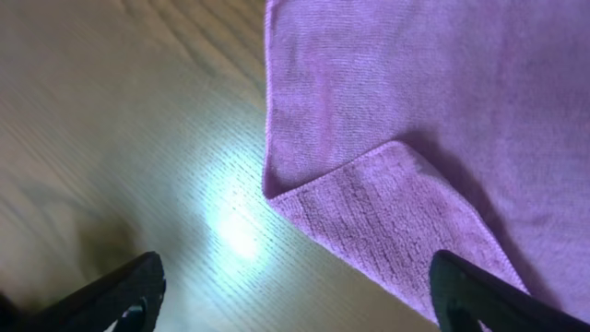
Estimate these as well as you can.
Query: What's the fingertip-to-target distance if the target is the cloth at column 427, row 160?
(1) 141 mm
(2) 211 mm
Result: (1) 141 mm
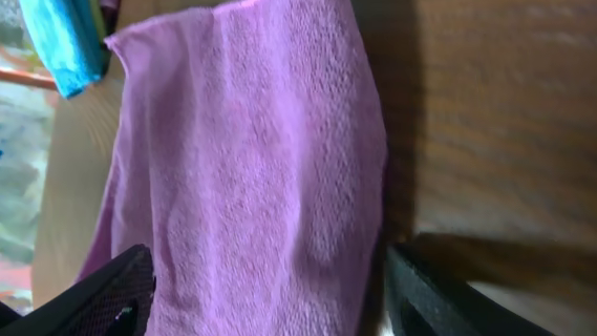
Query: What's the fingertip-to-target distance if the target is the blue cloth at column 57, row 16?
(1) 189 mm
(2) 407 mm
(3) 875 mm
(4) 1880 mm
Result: (2) 407 mm
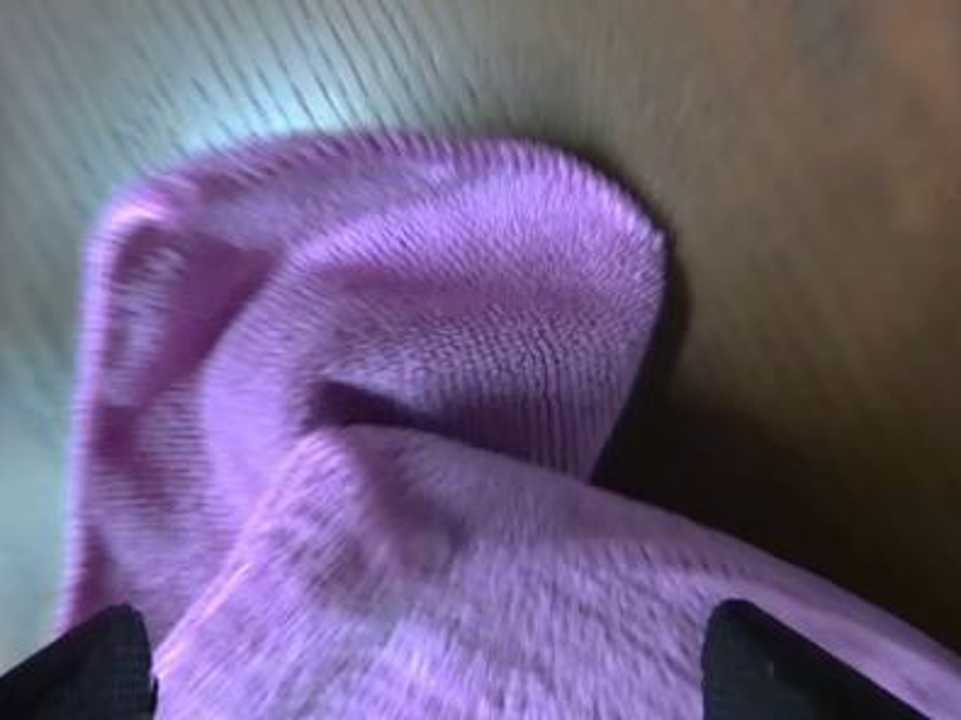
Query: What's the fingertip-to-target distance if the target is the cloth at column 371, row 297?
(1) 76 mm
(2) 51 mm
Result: (1) 76 mm
